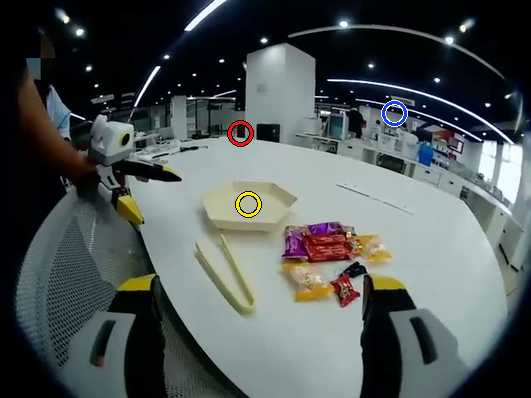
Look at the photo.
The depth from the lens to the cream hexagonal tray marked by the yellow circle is 0.4m.
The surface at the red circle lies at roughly 3.7m from the camera.
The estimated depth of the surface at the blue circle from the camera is 4.5m.
